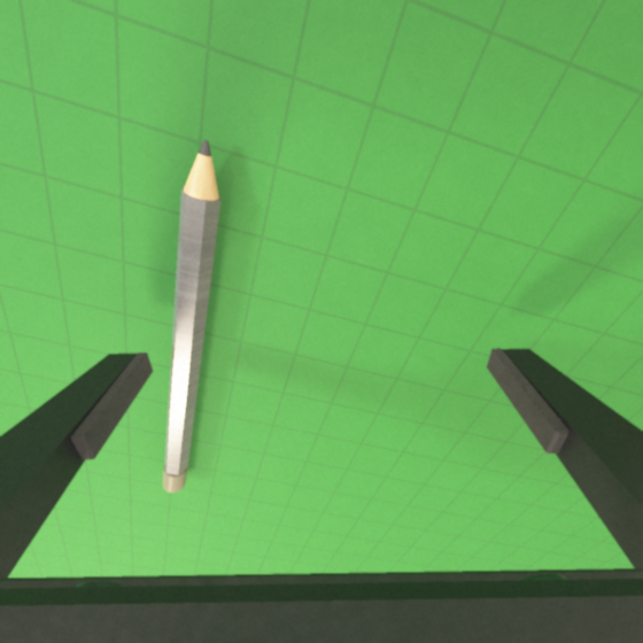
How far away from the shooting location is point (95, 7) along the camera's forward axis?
0.190ft

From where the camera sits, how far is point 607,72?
0.062 metres

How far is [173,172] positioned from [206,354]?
0.161 ft

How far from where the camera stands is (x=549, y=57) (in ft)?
0.198

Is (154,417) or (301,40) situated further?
(154,417)

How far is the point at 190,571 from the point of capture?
17.6cm

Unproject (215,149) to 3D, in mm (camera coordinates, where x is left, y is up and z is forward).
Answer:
(22, 35, 69)

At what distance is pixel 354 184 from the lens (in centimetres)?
7.2

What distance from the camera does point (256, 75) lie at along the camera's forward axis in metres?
0.063

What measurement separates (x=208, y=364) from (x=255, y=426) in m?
0.029

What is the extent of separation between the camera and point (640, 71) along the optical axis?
61 mm

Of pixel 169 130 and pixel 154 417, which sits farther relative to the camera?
pixel 154 417

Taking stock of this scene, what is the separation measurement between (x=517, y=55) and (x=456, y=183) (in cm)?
2.2

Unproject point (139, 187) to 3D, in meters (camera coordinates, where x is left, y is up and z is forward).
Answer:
(0.040, 0.029, 0.074)

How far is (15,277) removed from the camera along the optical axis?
0.086 meters

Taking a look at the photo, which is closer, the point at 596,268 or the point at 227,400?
the point at 596,268

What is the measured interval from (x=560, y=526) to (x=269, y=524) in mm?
127
